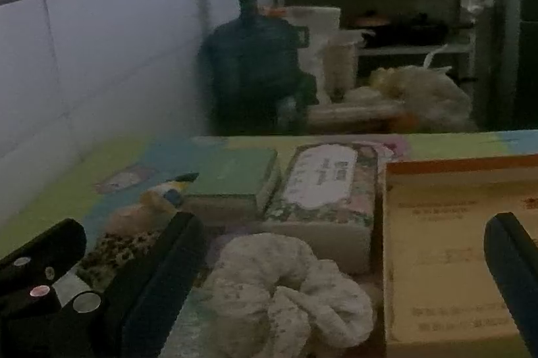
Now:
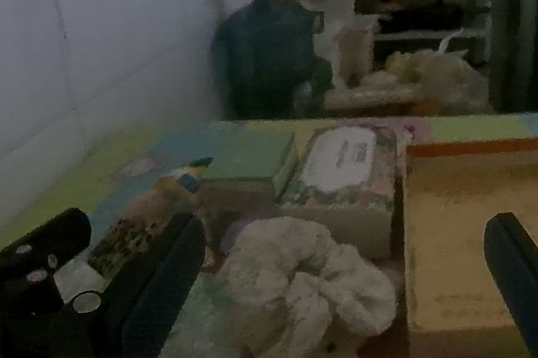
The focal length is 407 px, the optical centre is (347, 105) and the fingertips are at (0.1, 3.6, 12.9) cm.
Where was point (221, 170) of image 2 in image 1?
[205, 186]
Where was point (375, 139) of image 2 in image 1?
[355, 156]
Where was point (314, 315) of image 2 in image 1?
[294, 327]
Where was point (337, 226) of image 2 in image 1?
[317, 242]
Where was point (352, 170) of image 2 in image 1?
[333, 187]
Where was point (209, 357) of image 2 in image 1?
out of view
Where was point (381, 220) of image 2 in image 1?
[360, 237]
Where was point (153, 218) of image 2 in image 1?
[139, 231]
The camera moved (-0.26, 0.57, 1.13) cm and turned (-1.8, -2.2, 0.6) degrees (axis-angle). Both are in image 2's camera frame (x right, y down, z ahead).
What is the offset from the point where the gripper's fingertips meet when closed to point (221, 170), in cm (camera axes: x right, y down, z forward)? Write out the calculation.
Same point in image 1: (205, 186)
Lens distortion: small
With the camera's turn undone = (205, 186) rotated by (1.8, 2.2, -0.6) degrees = (224, 173)
Disparity in x = 224 − 221 = 3 px, too small to triangulate
Depth ≈ 32.2 cm
Right of the camera ≈ -10.4 cm
Down from the camera ≈ 5.4 cm
From the fingertips = (right, down, depth) − fingertips = (-10.4, 5.4, 32.2) − (0.1, 3.6, 12.9) = (-10.5, 1.8, 19.3) cm
Between the fingers? no
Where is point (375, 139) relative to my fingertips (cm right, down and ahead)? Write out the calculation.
Same point in image 1: (355, 156)
Lens distortion: small
With the camera's turn undone = (355, 156) rotated by (1.8, 2.2, -0.6) degrees = (371, 143)
Disparity in x = 371 − 375 = -4 px, too small to triangulate
Depth ≈ 37.3 cm
Right of the camera = (x − centre x) × depth / focal length = (375 − 347) × 37.3 / 407 = 2.6 cm
Down from the camera = (y − centre y) × depth / focal length = (139 − 105) × 37.3 / 407 = 3.1 cm
From the fingertips = (right, down, depth) − fingertips = (2.6, 3.1, 37.3) − (0.1, 3.6, 12.9) = (2.5, -0.5, 24.4) cm
Between the fingers? no
